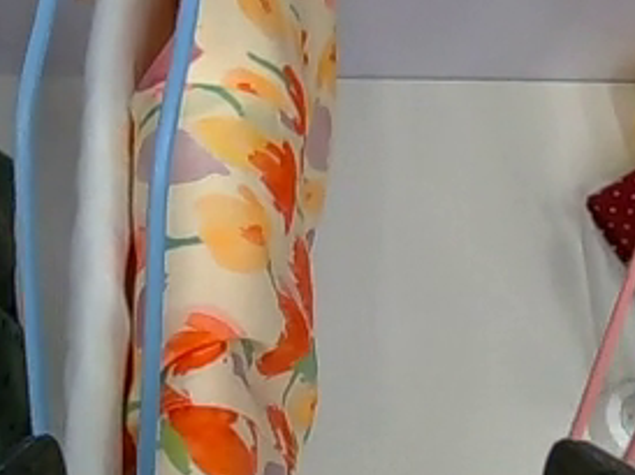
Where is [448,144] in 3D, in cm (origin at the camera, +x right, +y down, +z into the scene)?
(10.2, -7.1, 71.3)

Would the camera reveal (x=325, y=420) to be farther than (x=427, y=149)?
No

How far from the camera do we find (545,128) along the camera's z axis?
0.730 metres

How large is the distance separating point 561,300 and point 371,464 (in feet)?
0.628

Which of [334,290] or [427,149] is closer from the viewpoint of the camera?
[334,290]

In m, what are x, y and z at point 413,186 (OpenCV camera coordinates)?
(0.073, -0.037, 0.693)

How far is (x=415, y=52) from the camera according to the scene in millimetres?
705

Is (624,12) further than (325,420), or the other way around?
(624,12)

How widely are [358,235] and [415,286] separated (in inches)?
2.24

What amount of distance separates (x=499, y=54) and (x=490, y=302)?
0.197 m

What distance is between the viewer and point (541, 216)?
0.693m

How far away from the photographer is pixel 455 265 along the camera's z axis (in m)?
0.666

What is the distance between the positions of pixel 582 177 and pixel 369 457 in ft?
0.936

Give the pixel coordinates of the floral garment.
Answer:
[242, 353]

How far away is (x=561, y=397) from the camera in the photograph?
2.060 feet

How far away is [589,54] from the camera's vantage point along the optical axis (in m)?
0.722

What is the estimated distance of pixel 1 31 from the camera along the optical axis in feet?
2.140

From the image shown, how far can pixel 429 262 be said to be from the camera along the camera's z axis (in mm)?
665
